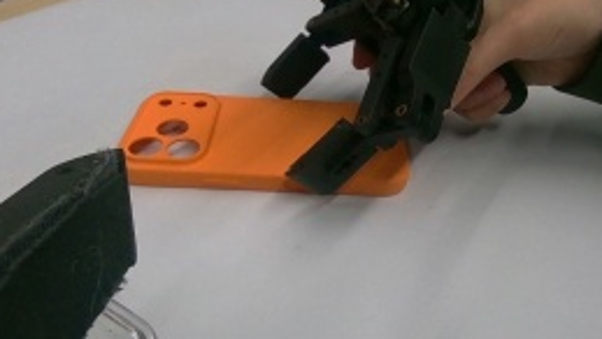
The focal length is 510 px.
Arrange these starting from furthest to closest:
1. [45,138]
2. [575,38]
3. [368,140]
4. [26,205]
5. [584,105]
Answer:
[584,105] → [45,138] → [575,38] → [368,140] → [26,205]

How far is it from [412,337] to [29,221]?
16.4cm

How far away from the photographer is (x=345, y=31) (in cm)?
27.5

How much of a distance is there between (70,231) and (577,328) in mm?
202

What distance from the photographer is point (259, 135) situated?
11.00 inches

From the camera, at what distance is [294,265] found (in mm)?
225

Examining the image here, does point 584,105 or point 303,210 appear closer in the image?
point 303,210

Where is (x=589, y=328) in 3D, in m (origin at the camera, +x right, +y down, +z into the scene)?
(0.118, 0.065, 0.203)

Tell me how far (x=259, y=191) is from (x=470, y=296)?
0.11 m

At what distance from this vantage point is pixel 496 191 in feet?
0.88

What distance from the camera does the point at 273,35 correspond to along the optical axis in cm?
41.5

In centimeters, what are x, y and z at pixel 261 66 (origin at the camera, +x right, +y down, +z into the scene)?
(-2.9, -7.7, 37.2)

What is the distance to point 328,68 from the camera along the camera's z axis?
0.37 metres

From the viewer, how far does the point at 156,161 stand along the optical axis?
0.846 feet

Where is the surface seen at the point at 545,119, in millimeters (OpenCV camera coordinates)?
(164, -34, 328)

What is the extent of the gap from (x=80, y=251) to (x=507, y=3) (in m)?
0.23

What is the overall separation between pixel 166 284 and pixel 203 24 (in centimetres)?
27.2

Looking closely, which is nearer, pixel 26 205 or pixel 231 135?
pixel 26 205

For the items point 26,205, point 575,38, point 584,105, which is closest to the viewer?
point 26,205

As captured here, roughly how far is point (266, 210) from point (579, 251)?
6.00 inches

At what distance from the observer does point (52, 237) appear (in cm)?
6.9

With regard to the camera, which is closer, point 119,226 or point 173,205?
point 119,226

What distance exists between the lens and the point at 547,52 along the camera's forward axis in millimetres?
249
